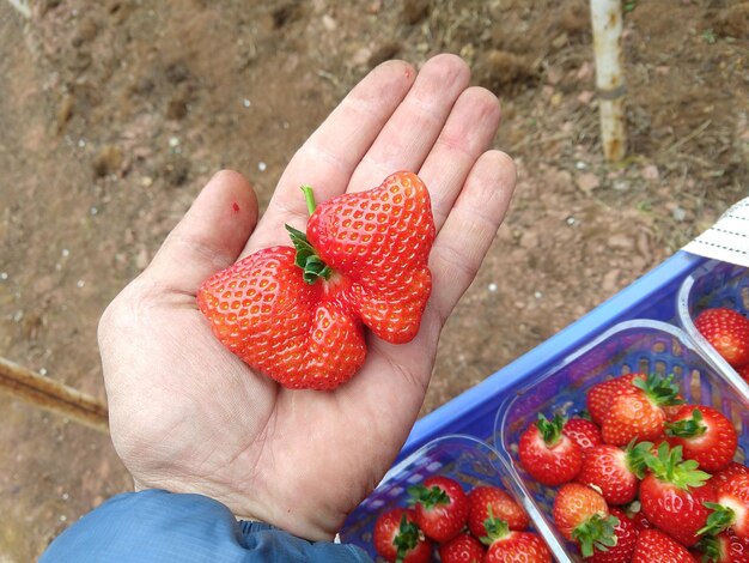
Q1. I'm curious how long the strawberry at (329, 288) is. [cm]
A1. 9.5 cm

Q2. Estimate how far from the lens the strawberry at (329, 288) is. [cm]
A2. 43.1 cm

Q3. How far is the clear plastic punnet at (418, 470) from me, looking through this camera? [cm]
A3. 48.5 cm

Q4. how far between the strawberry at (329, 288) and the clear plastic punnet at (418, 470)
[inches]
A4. 4.2 in

